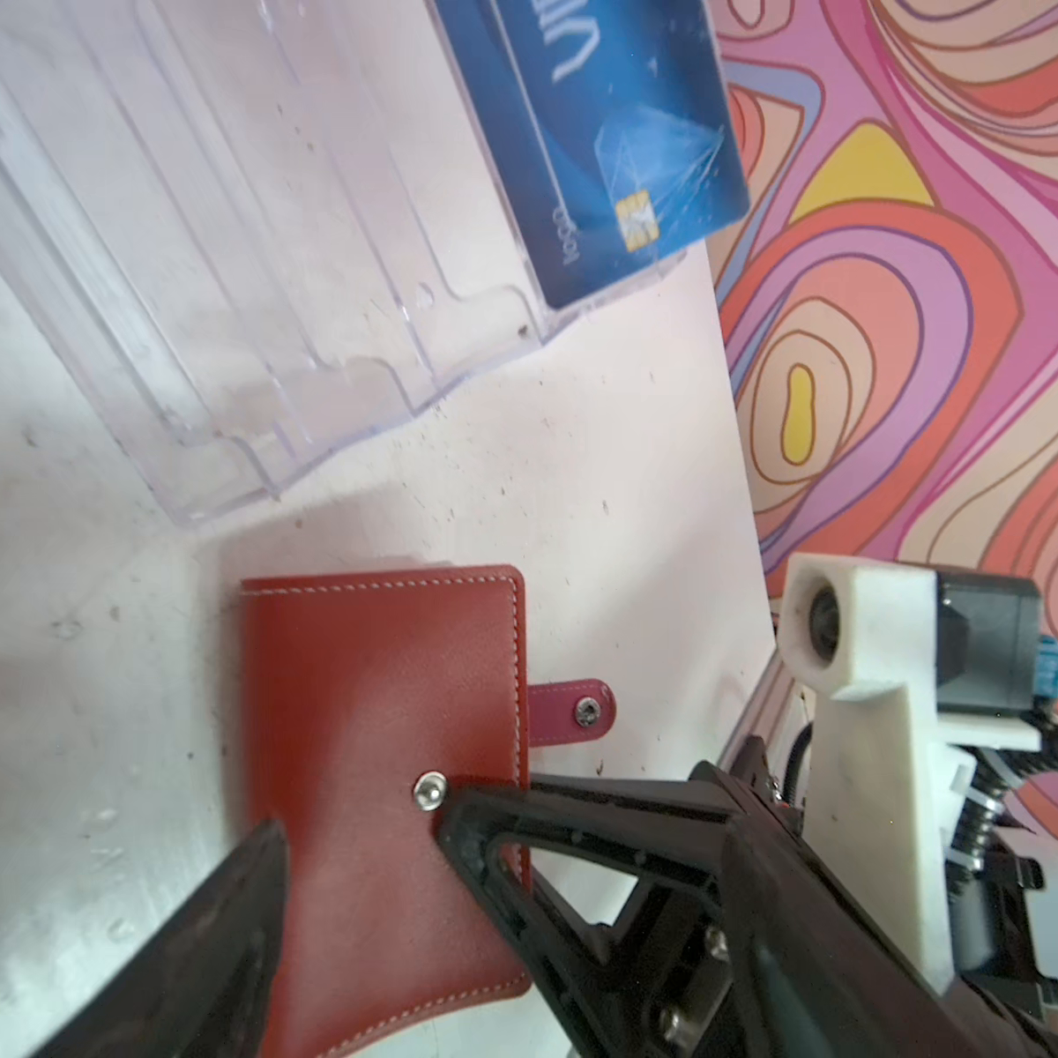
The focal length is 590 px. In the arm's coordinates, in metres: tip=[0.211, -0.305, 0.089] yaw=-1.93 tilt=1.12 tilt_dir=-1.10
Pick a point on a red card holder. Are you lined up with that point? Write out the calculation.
Red card holder: at (377, 697)
Going straight down, the gripper lands at: (229, 809)
Offset right in the picture ~ 0.019 m
Offset up in the picture ~ 0.024 m
Picture right, in the arm's axes = (cos(yaw), sin(yaw)) = (cos(-1.93), sin(-1.93)) = (-0.352, -0.936)
Picture up, in the arm's axes = (-sin(yaw), cos(yaw)) = (0.936, -0.352)
Move = offset right * picture right + offset up * picture up = 0.019 * (-0.352, -0.936) + 0.024 * (0.936, -0.352) = (0.016, -0.026) m
Target = tip + move = (0.211, -0.305) + (0.016, -0.026) = (0.227, -0.331) m
Length of the move = sqrt(0.016**2 + (-0.026)**2) = 0.031 m
Lined up (within 0.02 m)? 0.031 >= 0.02, so no
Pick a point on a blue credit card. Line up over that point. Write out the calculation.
Blue credit card: at (615, 155)
Going straight down, the gripper lands at: (229, 809)
Offset right in the picture ~ 0.025 m
Offset up in the picture ~ 0.140 m
Picture right, in the arm's axes = (cos(yaw), sin(yaw)) = (cos(-1.93), sin(-1.93)) = (-0.352, -0.936)
Picture up, in the arm's axes = (-sin(yaw), cos(yaw)) = (0.936, -0.352)
Move = offset right * picture right + offset up * picture up = 0.025 * (-0.352, -0.936) + 0.140 * (0.936, -0.352) = (0.122, -0.073) m
Target = tip + move = (0.211, -0.305) + (0.122, -0.073) = (0.333, -0.378) m
Length of the move = sqrt(0.122**2 + (-0.073)**2) = 0.142 m
Lined up before moving (within 0.02 m)? 0.142 >= 0.02, so no
